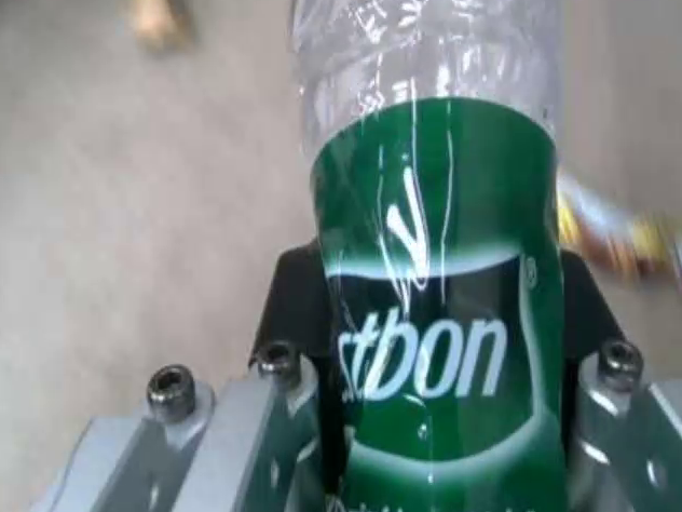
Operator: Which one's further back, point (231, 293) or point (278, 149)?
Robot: Point (278, 149).
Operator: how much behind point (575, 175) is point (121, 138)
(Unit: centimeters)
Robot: 26.0 centimeters.
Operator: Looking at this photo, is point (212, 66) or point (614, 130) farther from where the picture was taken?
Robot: Point (212, 66).
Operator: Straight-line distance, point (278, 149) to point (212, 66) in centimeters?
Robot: 20.8 centimeters.
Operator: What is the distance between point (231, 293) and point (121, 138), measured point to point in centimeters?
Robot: 32.4 centimeters.
